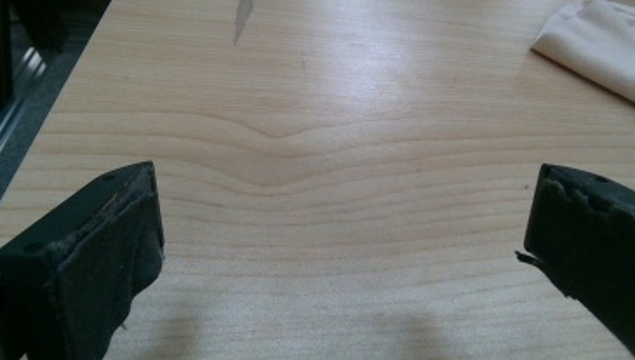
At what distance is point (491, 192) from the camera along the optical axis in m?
0.151

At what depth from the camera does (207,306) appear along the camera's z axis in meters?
0.110

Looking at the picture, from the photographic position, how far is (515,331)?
118 millimetres

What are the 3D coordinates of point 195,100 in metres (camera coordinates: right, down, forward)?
(-0.053, -0.035, 0.162)

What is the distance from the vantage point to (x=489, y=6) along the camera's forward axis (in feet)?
0.823

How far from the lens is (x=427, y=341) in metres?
0.113

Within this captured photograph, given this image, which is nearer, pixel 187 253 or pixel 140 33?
pixel 187 253

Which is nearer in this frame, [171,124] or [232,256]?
[232,256]

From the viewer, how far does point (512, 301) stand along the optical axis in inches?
4.88

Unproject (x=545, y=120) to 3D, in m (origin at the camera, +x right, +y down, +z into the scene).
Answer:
(0.109, -0.028, 0.183)

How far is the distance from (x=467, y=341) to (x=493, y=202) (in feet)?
0.186

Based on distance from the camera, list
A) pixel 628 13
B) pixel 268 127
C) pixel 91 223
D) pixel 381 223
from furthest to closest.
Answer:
pixel 628 13 → pixel 268 127 → pixel 381 223 → pixel 91 223

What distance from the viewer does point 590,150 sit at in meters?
0.174

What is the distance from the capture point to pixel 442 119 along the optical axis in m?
0.175

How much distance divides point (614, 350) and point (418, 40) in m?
0.165

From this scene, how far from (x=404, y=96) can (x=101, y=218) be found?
148 mm

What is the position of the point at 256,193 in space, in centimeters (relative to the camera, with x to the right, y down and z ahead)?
(-2.2, 0.5, 13.7)

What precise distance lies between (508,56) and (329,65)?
0.347 ft

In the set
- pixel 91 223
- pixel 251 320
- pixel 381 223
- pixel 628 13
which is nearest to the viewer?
pixel 91 223

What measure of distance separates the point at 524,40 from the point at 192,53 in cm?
19.2

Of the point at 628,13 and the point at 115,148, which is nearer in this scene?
the point at 115,148

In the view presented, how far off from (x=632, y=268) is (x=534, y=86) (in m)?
0.158

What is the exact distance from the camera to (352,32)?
0.210 metres
